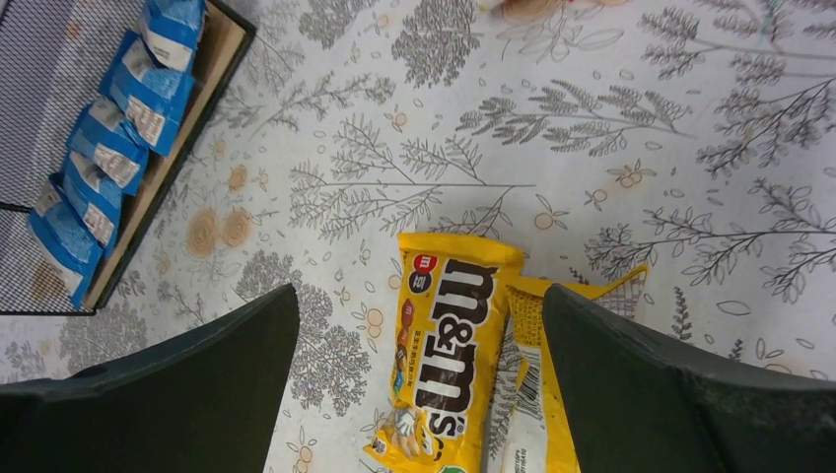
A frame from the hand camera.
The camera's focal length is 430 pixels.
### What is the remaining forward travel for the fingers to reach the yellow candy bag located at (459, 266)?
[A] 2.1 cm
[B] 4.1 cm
B

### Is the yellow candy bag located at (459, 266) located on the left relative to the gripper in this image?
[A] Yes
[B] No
B

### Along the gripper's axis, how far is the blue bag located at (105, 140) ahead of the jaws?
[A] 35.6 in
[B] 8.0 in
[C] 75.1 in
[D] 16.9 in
B

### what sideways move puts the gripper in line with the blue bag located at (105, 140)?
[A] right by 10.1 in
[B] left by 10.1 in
B

